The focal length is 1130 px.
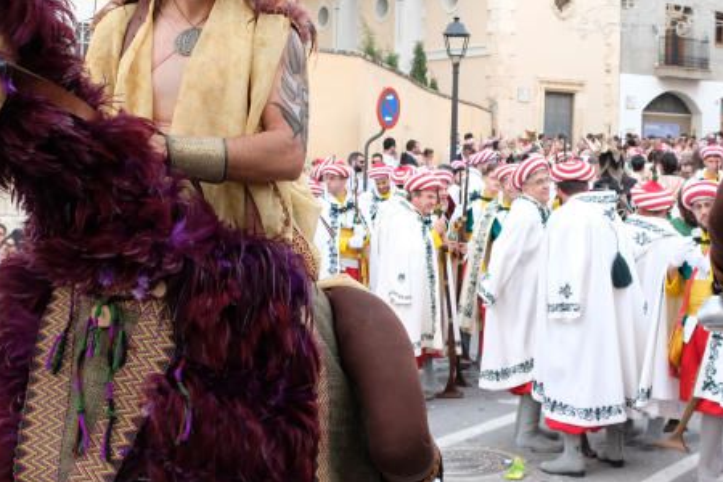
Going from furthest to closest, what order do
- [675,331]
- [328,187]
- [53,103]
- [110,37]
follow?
[328,187] > [675,331] > [110,37] > [53,103]

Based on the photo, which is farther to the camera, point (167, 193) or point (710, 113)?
point (710, 113)

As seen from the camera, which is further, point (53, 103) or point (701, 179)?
point (701, 179)

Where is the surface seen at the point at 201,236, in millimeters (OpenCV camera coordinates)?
(-355, -11, 2550)

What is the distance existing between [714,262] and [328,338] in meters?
0.98

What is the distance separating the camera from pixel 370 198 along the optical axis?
464 inches

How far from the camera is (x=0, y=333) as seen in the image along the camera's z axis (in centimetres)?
262

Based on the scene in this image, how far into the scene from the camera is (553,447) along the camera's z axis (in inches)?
324

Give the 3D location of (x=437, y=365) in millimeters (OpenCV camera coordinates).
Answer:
(832, 1338, 12414)

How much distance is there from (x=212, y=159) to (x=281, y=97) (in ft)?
1.00

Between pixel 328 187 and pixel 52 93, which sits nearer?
pixel 52 93

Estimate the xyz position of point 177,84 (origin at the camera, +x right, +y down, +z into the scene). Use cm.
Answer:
(-46, -39, 282)

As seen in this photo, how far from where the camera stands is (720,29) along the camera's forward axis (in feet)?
133

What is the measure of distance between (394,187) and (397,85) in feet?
55.2

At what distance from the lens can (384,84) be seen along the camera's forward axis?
91.2ft

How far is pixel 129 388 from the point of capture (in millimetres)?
2503

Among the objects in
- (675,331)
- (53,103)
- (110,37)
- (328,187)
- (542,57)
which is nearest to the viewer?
(53,103)

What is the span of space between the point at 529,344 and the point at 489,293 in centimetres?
49

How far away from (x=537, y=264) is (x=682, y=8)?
3349 centimetres

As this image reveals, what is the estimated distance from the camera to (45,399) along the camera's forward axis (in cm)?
254

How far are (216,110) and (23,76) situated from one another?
535 millimetres

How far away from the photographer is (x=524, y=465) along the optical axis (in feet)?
25.2

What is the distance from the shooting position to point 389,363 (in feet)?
8.90
